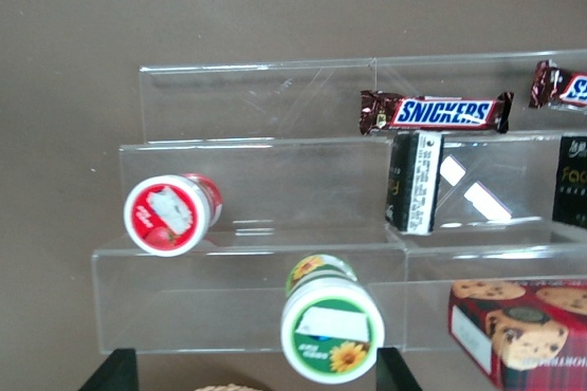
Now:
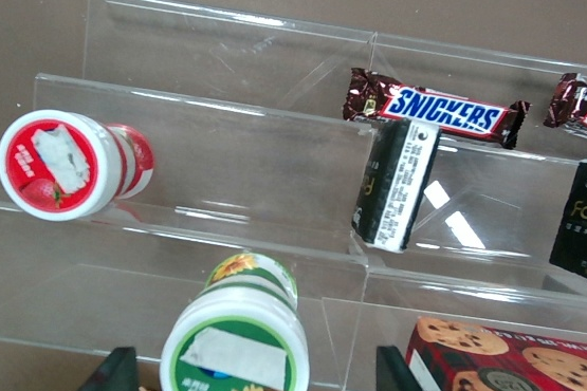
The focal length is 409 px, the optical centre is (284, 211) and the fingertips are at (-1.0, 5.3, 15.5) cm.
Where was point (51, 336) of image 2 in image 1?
[175, 344]
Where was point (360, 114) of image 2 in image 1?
[374, 127]
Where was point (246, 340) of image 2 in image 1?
[337, 311]
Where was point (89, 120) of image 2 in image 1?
[183, 179]
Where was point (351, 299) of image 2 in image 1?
[397, 277]
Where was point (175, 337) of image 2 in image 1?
[289, 318]
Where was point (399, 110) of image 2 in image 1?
[406, 118]
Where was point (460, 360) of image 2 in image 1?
[488, 305]
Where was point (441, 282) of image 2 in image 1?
[467, 252]
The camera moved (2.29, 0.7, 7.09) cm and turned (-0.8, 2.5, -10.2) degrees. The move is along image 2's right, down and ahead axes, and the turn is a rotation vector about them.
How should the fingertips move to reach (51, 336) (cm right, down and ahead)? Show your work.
Same point in image 1: (175, 344)
Lens distortion: small
With the camera's turn undone = (175, 344) rotated by (0.8, -2.5, 10.2) degrees = (135, 316)
Disparity in x = 135 - 51 = 84 px
Pixels from centre = 135 - 284 = -149 px
Depth = (focal length * move right - pixels from centre * move ahead) / disparity = (409 * 2.29 - (-149) * 7.09) / 84 = (936.61 - (-1056.41)) / 84 = 1993.02 / 84 = 23.7 cm
Right of the camera ~ -13.6 cm
Down from the camera ~ 7.4 cm
Offset = (right, down, depth) - fingertips = (-13.6, 7.4, 23.7) - (-1.0, 5.3, 15.5) = (-12.6, 2.1, 8.2) cm
Would closing now pinch that exact spot? no
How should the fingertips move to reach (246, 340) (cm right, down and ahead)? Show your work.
Same point in image 1: (337, 311)
Lens distortion: small
With the camera's turn undone = (337, 311) rotated by (0.8, -2.5, 10.2) degrees = (301, 311)
Disparity in x = 301 - 246 = 55 px
Pixels from centre = 301 - 284 = 17 px
Depth = (focal length * move right - pixels from centre * move ahead) / disparity = (409 * 2.29 - 17 * 7.09) / 55 = (936.61 - 120.53) / 55 = 816.08 / 55 = 14.8 cm
Right of the camera = (x - centre x) * depth / focal length = (246 - 284) * 14.8 / 409 = -1.4 cm
Down from the camera = (y - centre y) * depth / focal length = (340 - 211) * 14.8 / 409 = 4.7 cm
Offset = (right, down, depth) - fingertips = (-1.4, 4.7, 14.8) - (-1.0, 5.3, 15.5) = (-0.4, -0.6, -0.7) cm
Would closing now pinch that exact spot? yes
